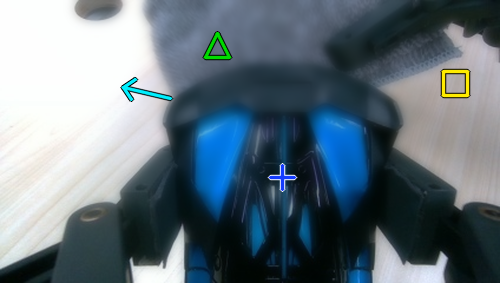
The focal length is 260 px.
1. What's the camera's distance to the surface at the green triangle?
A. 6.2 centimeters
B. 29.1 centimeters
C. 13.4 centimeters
C. 13.4 centimeters
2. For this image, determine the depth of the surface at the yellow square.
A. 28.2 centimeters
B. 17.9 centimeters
A. 28.2 centimeters
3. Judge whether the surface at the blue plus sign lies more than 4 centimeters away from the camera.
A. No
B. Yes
B. Yes
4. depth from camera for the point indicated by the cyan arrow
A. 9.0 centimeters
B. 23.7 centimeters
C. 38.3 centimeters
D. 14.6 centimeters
B. 23.7 centimeters
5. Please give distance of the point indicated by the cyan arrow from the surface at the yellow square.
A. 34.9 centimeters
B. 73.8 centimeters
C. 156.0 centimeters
A. 34.9 centimeters
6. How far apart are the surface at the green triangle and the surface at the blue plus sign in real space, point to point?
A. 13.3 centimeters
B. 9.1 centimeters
B. 9.1 centimeters
